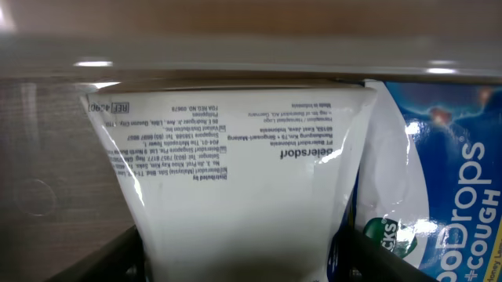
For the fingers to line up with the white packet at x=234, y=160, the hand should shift 0.3 cm to the left.
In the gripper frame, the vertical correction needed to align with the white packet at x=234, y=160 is 3.9 cm up.
